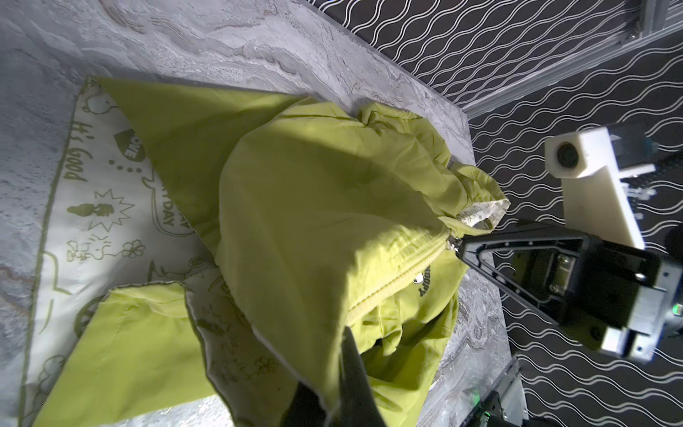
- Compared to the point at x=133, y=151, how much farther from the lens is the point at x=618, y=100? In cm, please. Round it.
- roughly 37 cm
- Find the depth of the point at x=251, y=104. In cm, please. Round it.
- roughly 28 cm
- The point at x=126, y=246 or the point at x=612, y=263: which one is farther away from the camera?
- the point at x=126, y=246
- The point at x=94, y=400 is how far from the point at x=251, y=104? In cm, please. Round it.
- roughly 27 cm
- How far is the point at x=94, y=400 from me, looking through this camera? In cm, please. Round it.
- roughly 17 cm
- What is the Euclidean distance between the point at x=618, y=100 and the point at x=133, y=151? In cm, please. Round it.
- roughly 97 cm
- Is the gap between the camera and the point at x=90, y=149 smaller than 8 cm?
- no
